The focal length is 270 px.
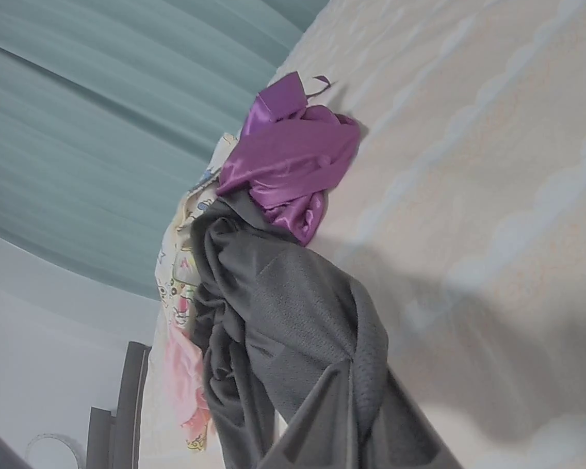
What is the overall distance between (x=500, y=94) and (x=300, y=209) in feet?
0.570

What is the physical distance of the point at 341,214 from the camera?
20.8cm

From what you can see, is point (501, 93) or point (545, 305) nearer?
point (545, 305)

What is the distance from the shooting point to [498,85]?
0.364 ft

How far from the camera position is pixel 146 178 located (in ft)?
5.422

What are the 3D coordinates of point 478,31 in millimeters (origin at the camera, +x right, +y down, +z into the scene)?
(129, -151, 133)

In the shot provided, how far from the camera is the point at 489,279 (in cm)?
9.1

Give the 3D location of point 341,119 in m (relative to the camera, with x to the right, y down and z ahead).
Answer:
(0.044, -0.113, 0.246)

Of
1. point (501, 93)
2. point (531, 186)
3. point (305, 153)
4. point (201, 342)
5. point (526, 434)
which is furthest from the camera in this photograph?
point (201, 342)

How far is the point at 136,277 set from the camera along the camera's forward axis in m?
2.321

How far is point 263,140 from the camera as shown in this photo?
23.1 centimetres

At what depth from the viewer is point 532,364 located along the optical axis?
6.4 centimetres

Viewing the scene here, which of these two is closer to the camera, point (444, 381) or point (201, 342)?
point (444, 381)

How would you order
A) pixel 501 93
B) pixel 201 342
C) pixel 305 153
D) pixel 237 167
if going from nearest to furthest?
pixel 501 93 → pixel 305 153 → pixel 237 167 → pixel 201 342

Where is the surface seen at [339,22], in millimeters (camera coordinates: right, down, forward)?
(81, -459, 476)

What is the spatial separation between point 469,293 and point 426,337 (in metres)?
0.028

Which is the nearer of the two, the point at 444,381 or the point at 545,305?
the point at 545,305

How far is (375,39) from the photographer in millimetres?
280

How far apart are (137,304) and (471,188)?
289.3cm

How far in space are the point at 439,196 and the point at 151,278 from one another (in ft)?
8.588

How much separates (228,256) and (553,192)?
0.689 ft

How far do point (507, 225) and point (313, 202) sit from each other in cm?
16.2

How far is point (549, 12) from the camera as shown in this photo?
82 millimetres
